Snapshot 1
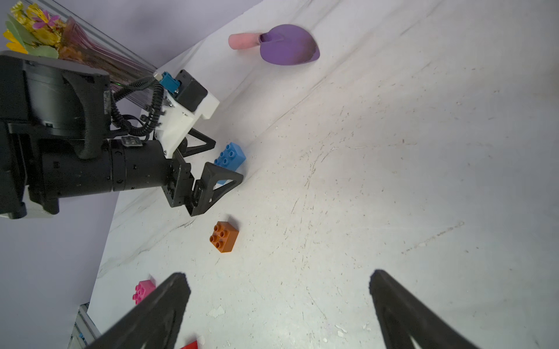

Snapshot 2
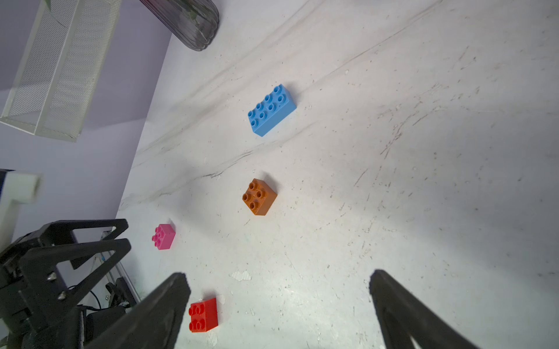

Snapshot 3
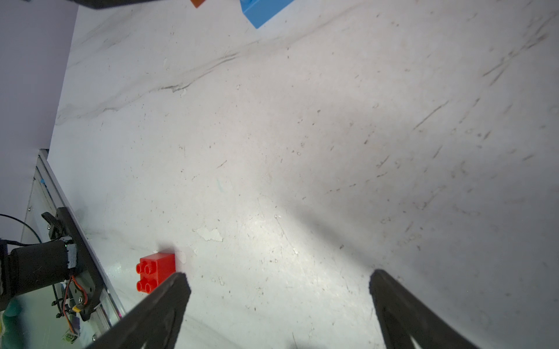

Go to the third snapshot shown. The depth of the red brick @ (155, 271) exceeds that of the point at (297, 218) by 5.0 centimeters.
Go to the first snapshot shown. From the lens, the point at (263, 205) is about 28.5 centimeters away.
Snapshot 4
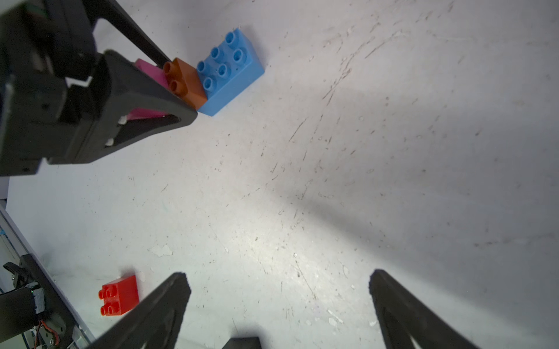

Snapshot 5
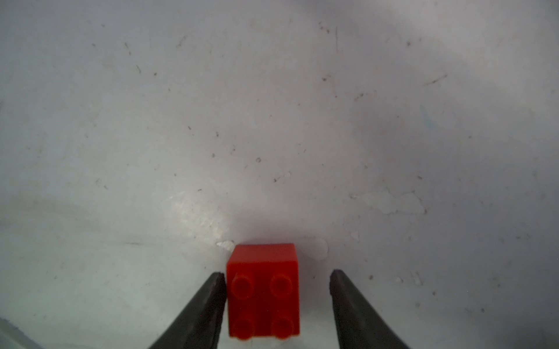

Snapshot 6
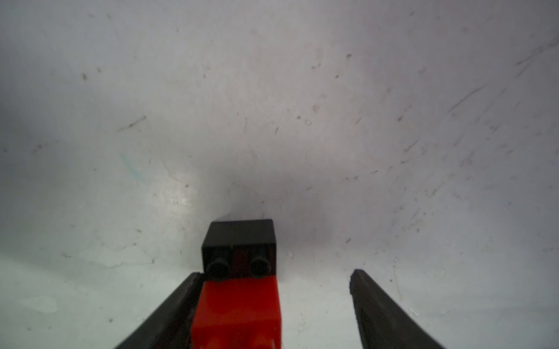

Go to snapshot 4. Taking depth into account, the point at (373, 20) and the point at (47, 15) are 17.1 centimeters apart.
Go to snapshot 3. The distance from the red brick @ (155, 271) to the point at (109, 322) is 18.0 centimeters.
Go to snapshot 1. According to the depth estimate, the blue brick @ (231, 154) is 31.8 centimeters from the camera.
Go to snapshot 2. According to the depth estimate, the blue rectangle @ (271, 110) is 25.2 centimeters from the camera.
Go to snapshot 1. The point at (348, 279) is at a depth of 20.2 centimeters.
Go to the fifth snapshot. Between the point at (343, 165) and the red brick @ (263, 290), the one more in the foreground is the red brick @ (263, 290).
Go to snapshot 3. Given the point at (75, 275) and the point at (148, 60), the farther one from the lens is the point at (75, 275).
